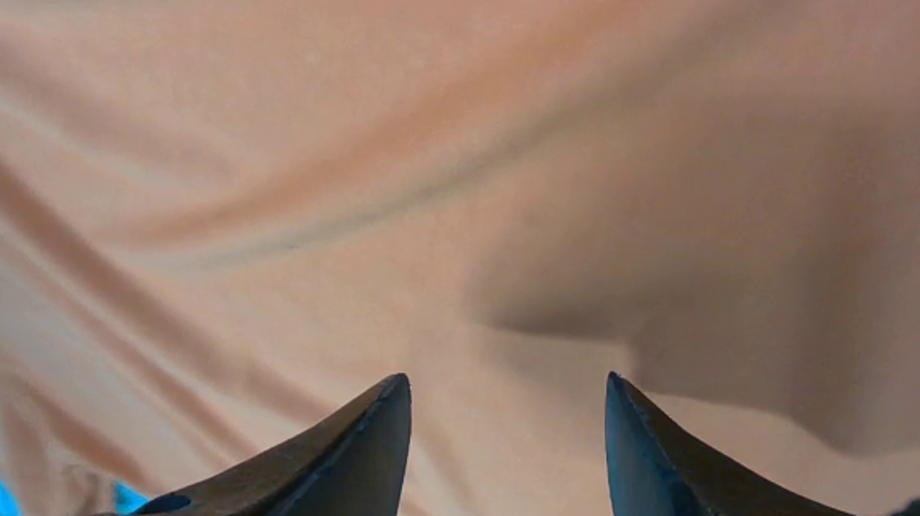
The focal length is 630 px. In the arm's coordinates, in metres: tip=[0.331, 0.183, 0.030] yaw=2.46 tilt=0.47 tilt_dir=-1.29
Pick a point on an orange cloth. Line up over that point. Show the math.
Orange cloth: pixel (502, 166)
Going straight down, the gripper lands at: (534, 346)
Gap right in the image ≈ -0.006 m
Gap up in the image ≈ 0.048 m
Image right, in the arm's axes = (cos(yaw), sin(yaw)) = (cos(2.46), sin(2.46)) = (-0.777, 0.630)
Image up, in the arm's axes = (-sin(yaw), cos(yaw)) = (-0.630, -0.777)
Move = gap right × image right + gap up × image up = -0.006 × (-0.777, 0.630) + 0.048 × (-0.630, -0.777) = (-0.026, -0.041) m
New position = tip + move = (0.331, 0.183) + (-0.026, -0.041) = (0.305, 0.142) m
Length of the move = √((-0.026)² + (-0.041)²) = 0.049 m
Lined up to begin with (within 0.02 m)? 0.049 ≥ 0.02, so no
